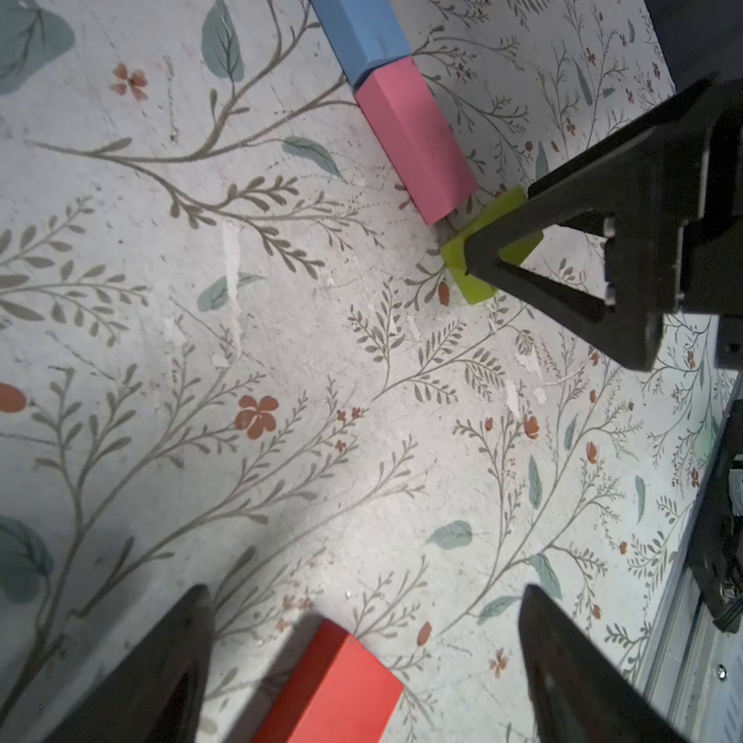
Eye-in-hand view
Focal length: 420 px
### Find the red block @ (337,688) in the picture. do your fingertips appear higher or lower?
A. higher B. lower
A.

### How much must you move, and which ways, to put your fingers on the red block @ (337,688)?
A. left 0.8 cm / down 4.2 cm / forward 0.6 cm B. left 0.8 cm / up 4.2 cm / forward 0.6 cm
A.

